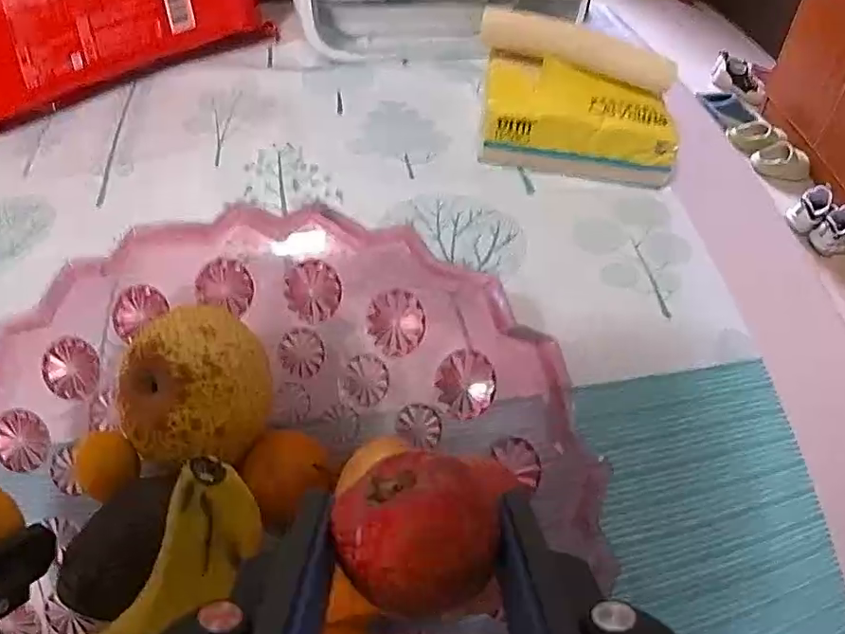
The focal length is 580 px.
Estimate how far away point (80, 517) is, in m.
0.225
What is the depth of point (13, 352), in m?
0.220
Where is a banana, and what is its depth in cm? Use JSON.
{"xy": [213, 526], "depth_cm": 14.9}
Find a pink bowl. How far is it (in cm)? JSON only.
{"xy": [382, 338], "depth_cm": 26.2}
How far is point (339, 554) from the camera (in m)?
0.107
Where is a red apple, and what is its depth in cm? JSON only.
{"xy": [413, 531], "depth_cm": 10.1}
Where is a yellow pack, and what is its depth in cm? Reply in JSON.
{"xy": [555, 116], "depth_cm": 34.4}
